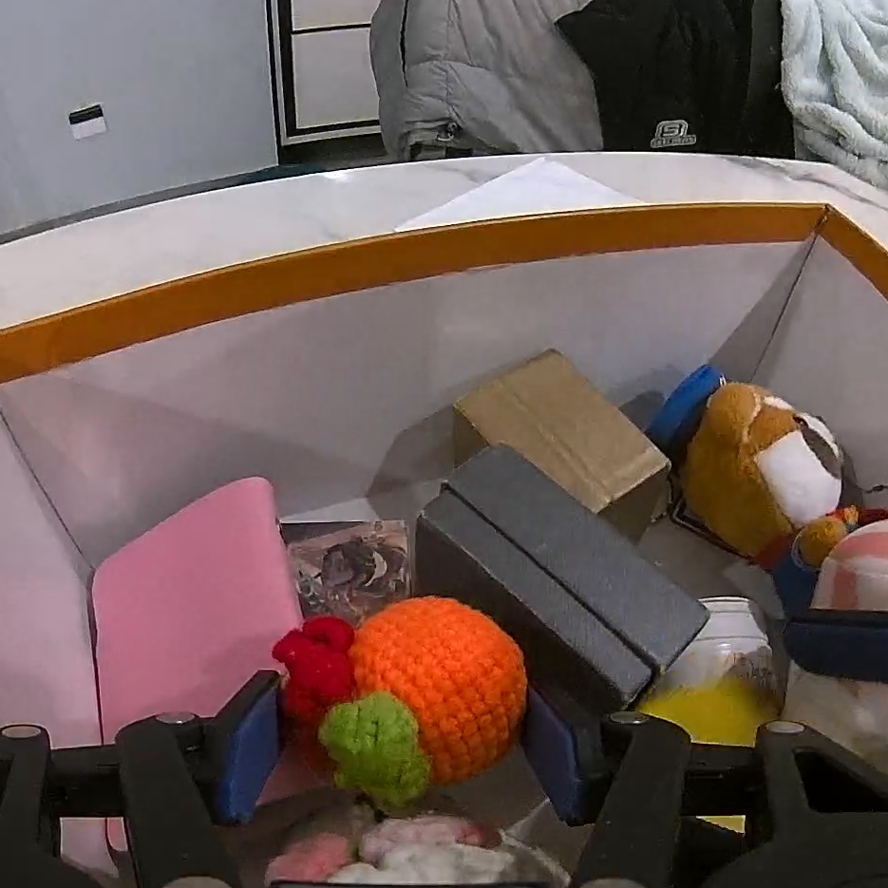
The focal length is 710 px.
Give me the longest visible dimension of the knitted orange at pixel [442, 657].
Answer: Around 3.7 cm.
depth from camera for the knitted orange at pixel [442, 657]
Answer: Around 13.3 cm.
